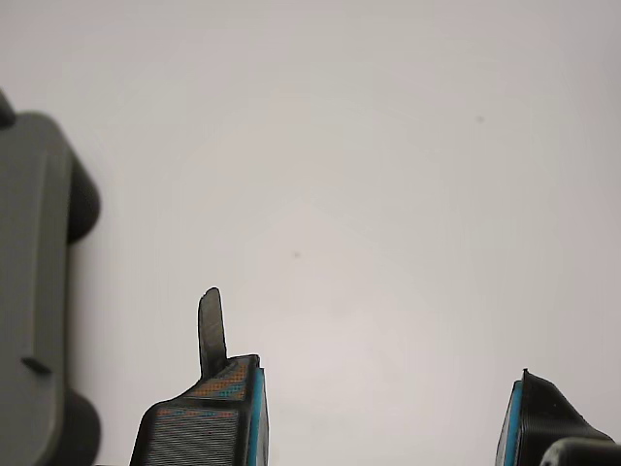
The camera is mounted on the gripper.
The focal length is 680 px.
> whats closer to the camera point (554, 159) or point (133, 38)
Point (554, 159).
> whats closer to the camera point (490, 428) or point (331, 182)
Point (490, 428).
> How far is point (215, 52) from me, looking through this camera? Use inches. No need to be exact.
14 inches.
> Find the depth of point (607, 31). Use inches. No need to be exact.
14 inches.
